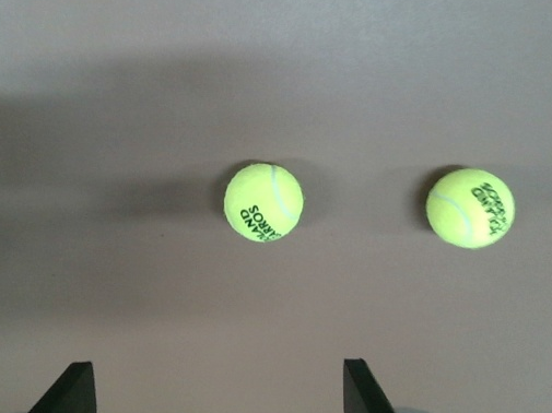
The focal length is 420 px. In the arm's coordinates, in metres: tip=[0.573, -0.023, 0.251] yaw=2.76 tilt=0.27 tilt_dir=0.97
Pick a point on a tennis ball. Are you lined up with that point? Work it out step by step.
Tennis ball: at (262, 202)
Where the gripper would land: (245, 198)
Error right in the picture: about 0.014 m
Error up in the picture: about -0.002 m
Picture right, in the arm's axes = (cos(yaw), sin(yaw)) = (cos(2.76), sin(2.76)) = (-0.928, 0.372)
Picture up, in the arm's axes = (-sin(yaw), cos(yaw)) = (-0.372, -0.928)
Move = error right * picture right + error up * picture up = 0.014 * (-0.928, 0.372) + (-0.002) * (-0.372, -0.928) = (-0.012, 0.007) m
Target = tip + move = (0.573, -0.023) + (-0.012, 0.007) = (0.561, -0.016) m
Length of the move = sqrt((-0.012)^2 + 0.007^2) = 0.014 m
Lined up (within 0.02 m)? 0.014 < 0.02, so yes
